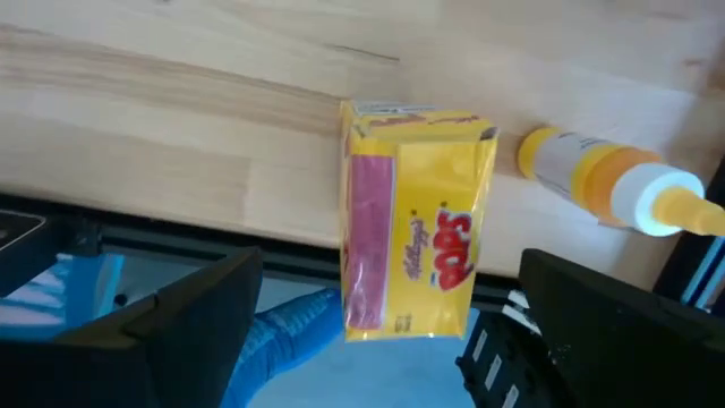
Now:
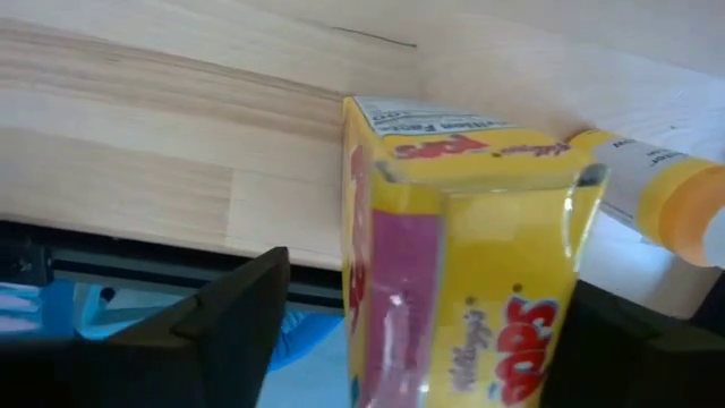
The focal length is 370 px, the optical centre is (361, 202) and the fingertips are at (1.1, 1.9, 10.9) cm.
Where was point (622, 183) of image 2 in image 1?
[562, 164]
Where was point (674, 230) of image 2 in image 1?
[593, 195]
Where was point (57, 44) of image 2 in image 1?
[118, 61]
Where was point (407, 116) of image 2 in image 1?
[382, 105]
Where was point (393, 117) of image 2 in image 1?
[373, 106]
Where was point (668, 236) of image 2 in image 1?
[590, 200]
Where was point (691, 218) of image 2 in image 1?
[603, 184]
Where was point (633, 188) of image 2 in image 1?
[568, 166]
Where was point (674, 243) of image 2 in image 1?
[593, 205]
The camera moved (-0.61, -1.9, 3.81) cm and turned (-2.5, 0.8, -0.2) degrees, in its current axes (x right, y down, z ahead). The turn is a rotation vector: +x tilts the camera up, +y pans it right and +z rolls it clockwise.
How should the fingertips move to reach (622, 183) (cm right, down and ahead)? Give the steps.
In image 1: (562, 164)
Lens distortion: small
With the camera's turn undone = (562, 164) rotated by (2.5, -0.8, 0.2) degrees = (557, 149)
Shift in x = 557 - 622 = -65 px
Pixels from centre = 557 - 361 = 196 px
Depth = (focal length · move right - pixels from centre · move ahead) / shift = (370 · (-0.61) - 196 · 3.81) / (-65) = (-225.7 - 746.76) / (-65) = -972.46 / (-65) = 15.0 cm
Right of the camera = (x - centre x) · depth / focal length = (622 - 361) · 15.0 / 370 = 10.6 cm
Down from the camera = (y - centre y) · depth / focal length = (183 - 202) · 15.0 / 370 = -0.8 cm
Offset = (right, down, depth) - fingertips = (10.6, -0.8, 15.0) - (1.1, 1.9, 10.9) = (9.5, -2.7, 4.1) cm
Would closing now pinch that exact spot? no
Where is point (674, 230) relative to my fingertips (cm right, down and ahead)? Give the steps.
In image 1: (593, 195)
Lens distortion: small
With the camera's turn undone = (593, 195) rotated by (2.5, -0.8, 0.2) degrees = (586, 180)
Shift in x = 586 - 674 = -88 px
Pixels from centre = 586 - 361 = 225 px
Depth = (focal length · move right - pixels from centre · move ahead) / shift = (370 · (-0.61) - 225 · 3.81) / (-88) = (-225.7 - 857.25) / (-88) = -1082.95 / (-88) = 12.3 cm
Right of the camera ≈ 10.6 cm
Down from the camera ≈ 1.0 cm
Offset = (right, down, depth) - fingertips = (10.6, 1.0, 12.3) - (1.1, 1.9, 10.9) = (9.5, -0.9, 1.4) cm
Would closing now pinch that exact spot? no
